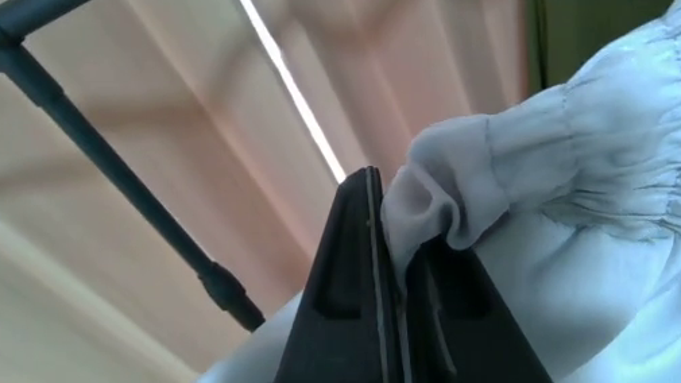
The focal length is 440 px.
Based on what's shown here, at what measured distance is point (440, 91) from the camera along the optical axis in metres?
0.57

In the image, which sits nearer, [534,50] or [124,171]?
[124,171]

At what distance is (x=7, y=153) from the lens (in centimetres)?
51.5

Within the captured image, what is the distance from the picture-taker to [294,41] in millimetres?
465

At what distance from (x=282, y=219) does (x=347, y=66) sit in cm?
26.9

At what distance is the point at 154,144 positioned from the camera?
0.53 metres

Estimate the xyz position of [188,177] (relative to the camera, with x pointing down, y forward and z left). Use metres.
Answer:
(-0.018, 0.568, 0.196)

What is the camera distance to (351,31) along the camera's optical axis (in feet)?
1.75

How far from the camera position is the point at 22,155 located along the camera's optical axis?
52.1 centimetres

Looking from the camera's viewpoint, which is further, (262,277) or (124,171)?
(262,277)

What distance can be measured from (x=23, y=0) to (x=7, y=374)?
0.67m

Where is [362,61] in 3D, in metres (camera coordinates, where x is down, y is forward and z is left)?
(-0.163, 0.557, -0.026)

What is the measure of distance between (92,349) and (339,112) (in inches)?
22.33

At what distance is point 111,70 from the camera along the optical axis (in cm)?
48.2

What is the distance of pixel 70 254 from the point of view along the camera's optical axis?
1.965 feet

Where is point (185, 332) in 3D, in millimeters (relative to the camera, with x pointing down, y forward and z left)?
(238, 737, 262)

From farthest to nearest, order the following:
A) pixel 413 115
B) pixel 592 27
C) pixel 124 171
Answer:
pixel 413 115, pixel 592 27, pixel 124 171

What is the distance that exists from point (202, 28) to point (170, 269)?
1.223 ft

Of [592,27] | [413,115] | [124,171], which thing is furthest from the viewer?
[413,115]

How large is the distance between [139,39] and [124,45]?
0.02 m

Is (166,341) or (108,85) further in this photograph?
(166,341)

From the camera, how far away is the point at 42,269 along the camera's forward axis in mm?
609

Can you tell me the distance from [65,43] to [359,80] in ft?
1.03
